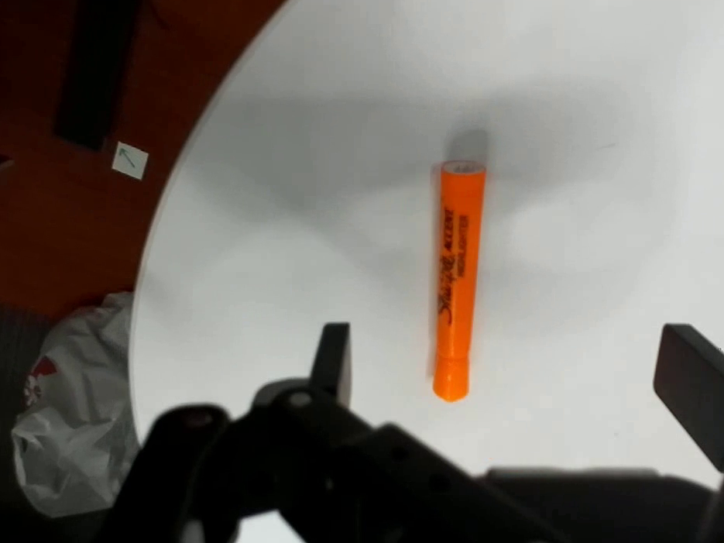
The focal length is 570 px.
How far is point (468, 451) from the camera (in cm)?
31.9
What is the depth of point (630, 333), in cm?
28.4
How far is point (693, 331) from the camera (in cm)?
14.5
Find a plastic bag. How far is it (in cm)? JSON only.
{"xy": [81, 418], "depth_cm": 86.2}
